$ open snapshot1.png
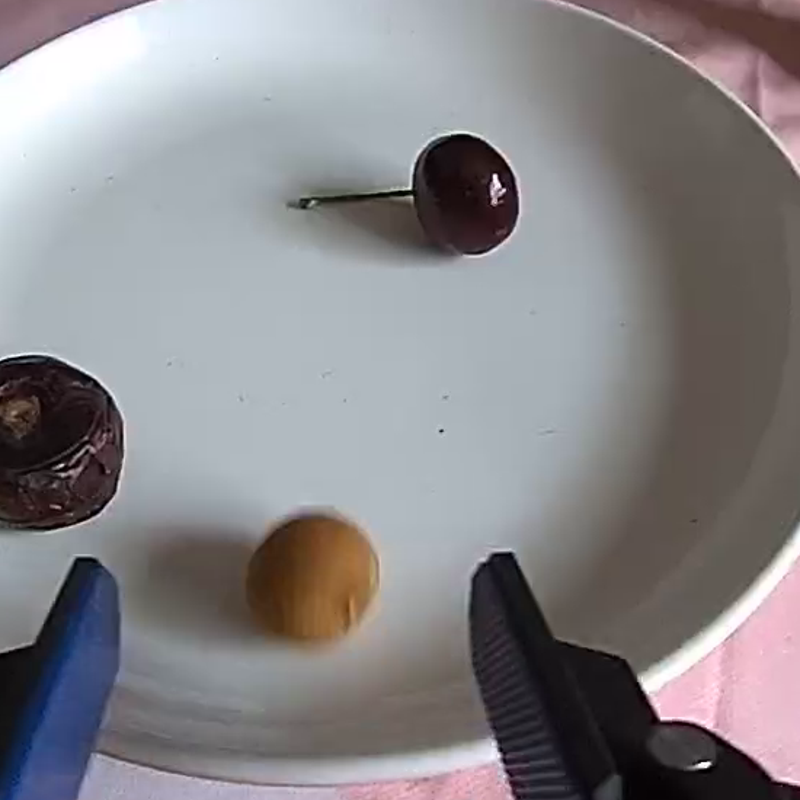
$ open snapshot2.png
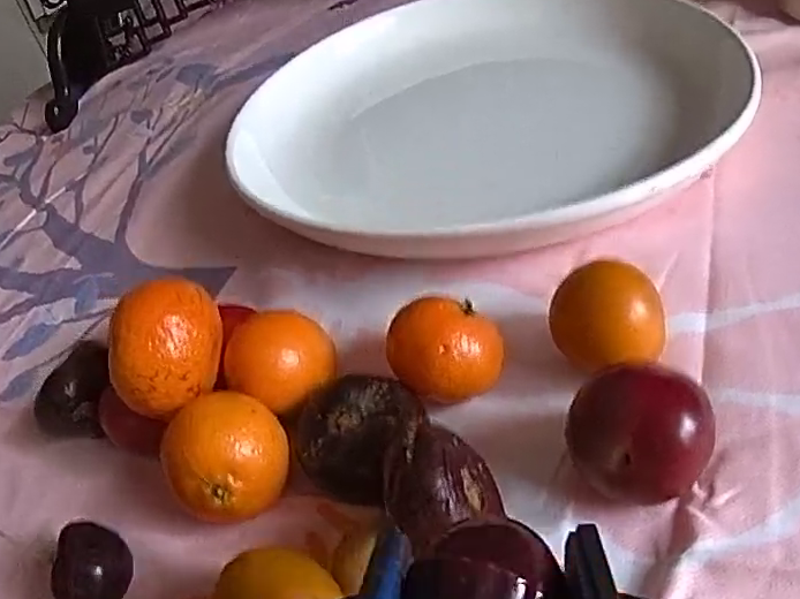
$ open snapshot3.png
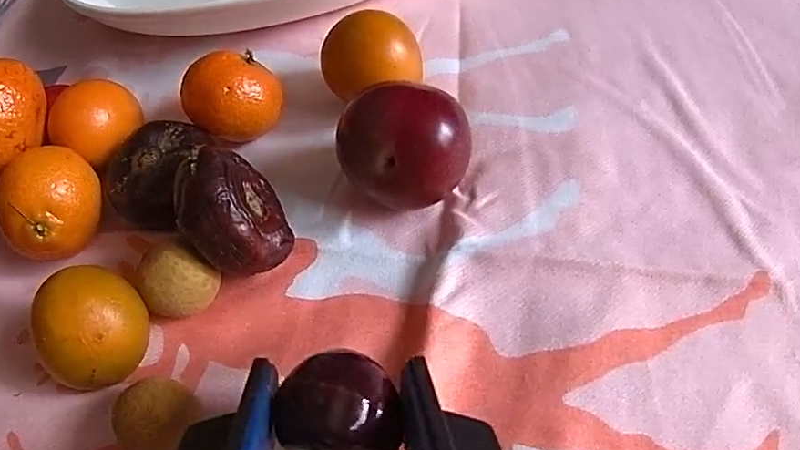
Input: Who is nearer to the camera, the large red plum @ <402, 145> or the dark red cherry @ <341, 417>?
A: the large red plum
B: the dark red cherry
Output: B
